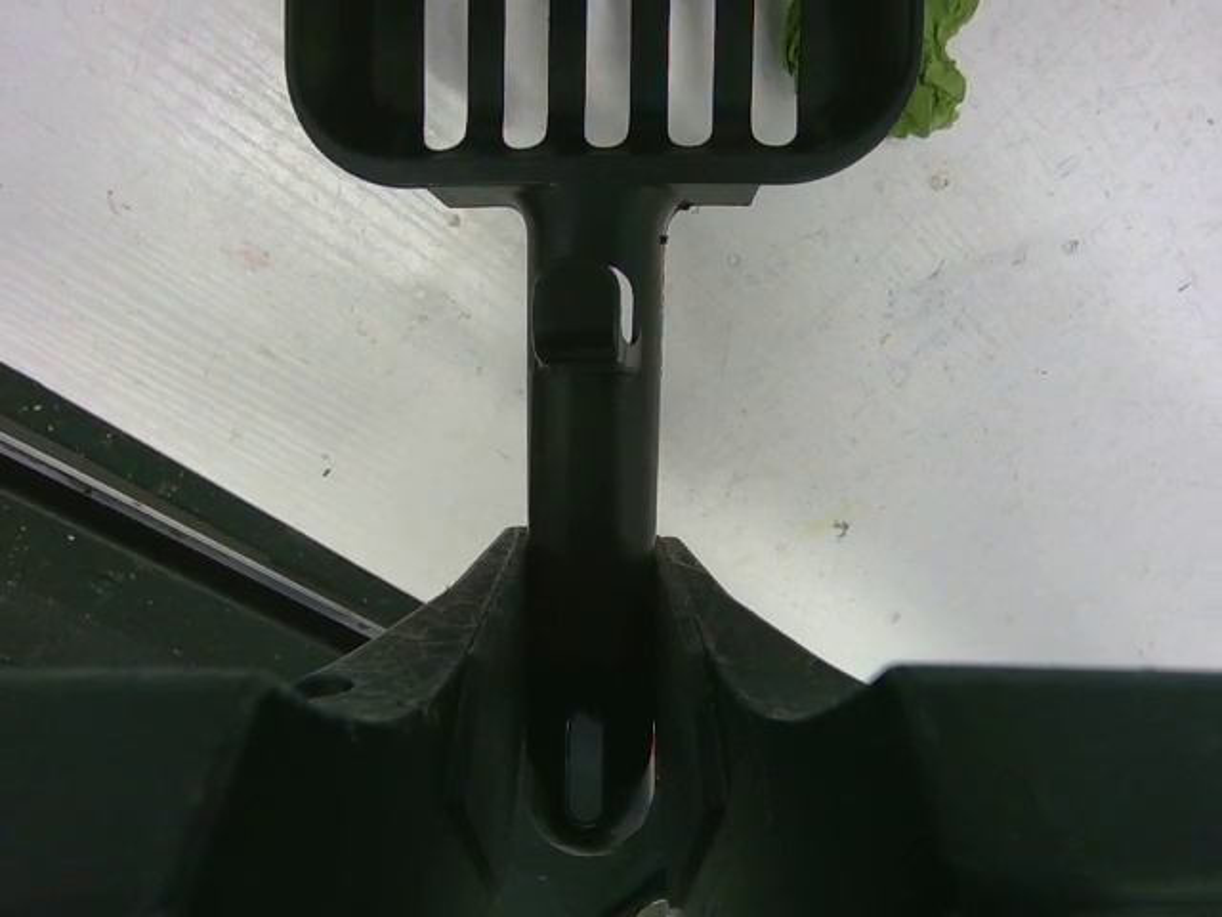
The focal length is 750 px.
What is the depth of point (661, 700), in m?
0.115
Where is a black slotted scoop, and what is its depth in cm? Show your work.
Position in the image: (596, 205)
Endpoints: (604, 149), (604, 847)
Size in the image = 847 - 149 = 698 px
Real size: about 11.5 cm
Depth = focal length * real size / size in the image = 750 * 11.5 / 698 = 12.4 cm
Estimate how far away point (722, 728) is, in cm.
6.1
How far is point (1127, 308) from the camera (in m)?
0.208
